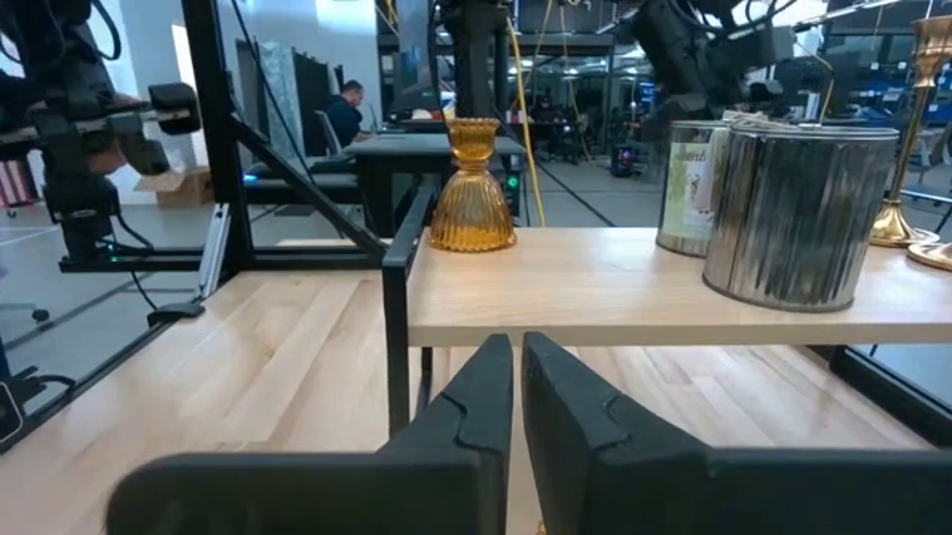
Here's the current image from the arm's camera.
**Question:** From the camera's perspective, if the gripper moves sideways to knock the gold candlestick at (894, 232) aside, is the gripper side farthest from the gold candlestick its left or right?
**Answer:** left

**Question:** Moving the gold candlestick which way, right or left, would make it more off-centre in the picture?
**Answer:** right

